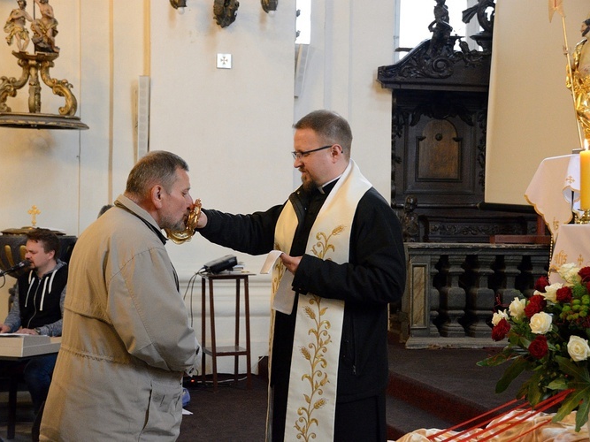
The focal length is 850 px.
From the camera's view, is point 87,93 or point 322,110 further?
point 87,93

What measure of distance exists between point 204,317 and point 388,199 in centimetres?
263

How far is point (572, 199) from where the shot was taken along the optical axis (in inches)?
197

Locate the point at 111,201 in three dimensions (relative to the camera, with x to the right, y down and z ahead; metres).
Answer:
(-1.54, -0.16, 7.13)

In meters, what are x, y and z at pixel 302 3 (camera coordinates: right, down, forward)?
(0.07, -2.05, 8.02)

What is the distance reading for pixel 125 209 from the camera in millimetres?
2772

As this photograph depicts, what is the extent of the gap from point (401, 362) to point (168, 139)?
8.58ft

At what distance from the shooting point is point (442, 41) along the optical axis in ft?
26.7

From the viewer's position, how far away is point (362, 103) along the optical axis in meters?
8.10

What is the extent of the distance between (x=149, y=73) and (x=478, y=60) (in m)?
3.27

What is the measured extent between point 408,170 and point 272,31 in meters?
2.16

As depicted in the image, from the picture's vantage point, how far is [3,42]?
6950 millimetres

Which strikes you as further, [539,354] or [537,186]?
[537,186]

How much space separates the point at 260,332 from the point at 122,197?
435cm

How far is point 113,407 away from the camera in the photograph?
2.63 metres

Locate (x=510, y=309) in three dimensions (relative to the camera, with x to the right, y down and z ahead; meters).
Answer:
(0.64, 0.27, 2.53)

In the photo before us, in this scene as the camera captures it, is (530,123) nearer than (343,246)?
No

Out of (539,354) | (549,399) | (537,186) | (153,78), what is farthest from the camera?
(153,78)

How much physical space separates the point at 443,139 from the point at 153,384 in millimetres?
6374

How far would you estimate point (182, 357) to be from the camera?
8.74ft

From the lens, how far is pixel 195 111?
6.96 m

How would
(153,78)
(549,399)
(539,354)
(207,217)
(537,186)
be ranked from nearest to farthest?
(539,354) → (549,399) → (207,217) → (537,186) → (153,78)

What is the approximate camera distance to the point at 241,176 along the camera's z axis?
7.06 meters
